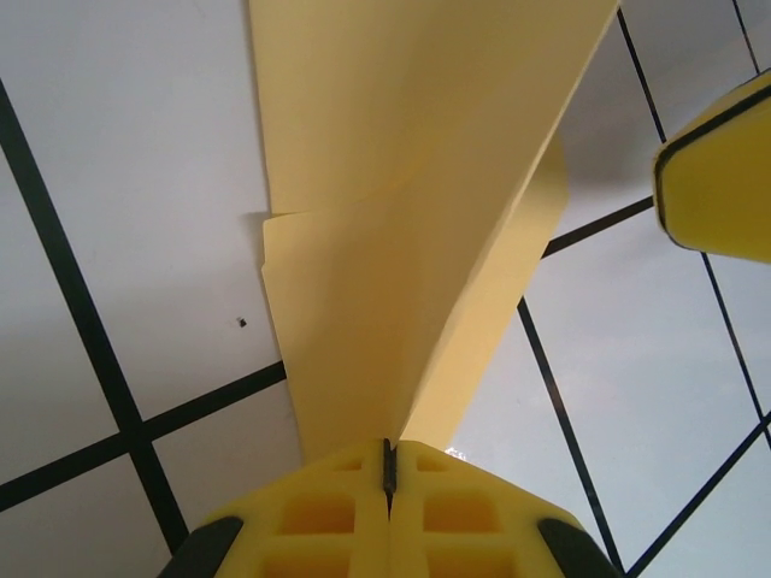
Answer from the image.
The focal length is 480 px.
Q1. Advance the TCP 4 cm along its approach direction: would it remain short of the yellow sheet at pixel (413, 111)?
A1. yes

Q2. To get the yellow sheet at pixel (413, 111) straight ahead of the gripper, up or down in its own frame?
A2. up

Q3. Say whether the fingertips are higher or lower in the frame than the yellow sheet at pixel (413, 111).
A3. lower

